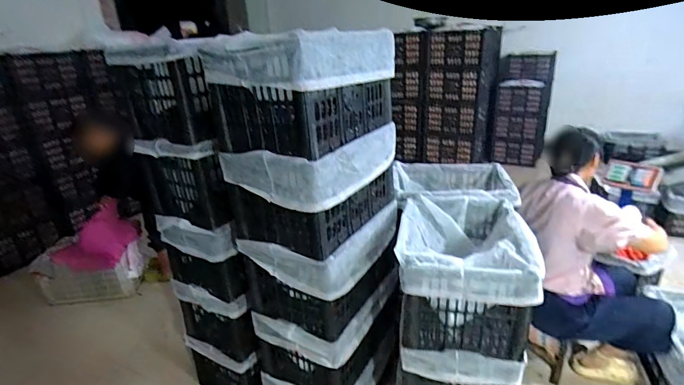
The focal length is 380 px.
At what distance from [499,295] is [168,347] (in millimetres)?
1519

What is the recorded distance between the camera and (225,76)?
0.938 m

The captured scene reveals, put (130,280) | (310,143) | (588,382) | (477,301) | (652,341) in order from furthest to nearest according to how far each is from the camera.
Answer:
1. (130,280)
2. (588,382)
3. (652,341)
4. (477,301)
5. (310,143)

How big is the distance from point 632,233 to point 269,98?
1.350 metres

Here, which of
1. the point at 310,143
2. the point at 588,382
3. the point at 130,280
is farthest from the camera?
the point at 130,280

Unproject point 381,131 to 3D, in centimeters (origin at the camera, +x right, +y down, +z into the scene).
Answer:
(12.2, -18.7, 118.3)

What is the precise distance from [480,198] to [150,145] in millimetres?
1104

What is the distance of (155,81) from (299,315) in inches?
32.17

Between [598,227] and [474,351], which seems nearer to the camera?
[474,351]

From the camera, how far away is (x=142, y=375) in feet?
5.676

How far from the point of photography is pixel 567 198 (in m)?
1.433

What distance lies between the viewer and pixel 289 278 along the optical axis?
1142 millimetres

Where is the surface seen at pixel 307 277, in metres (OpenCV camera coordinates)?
(-0.100, 0.247, 1.110)

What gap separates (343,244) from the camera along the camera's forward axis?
1.103 meters

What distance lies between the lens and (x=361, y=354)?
1.349m

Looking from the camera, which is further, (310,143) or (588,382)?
(588,382)

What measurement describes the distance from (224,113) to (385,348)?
3.537ft

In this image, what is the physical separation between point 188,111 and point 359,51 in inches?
19.90

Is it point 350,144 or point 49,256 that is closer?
point 350,144

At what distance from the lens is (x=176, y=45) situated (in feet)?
3.361

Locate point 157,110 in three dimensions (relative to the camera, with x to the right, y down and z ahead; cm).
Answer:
(-56.2, -25.0, 116.7)

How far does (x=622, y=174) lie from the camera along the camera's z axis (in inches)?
80.14

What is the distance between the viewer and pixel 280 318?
1220 millimetres
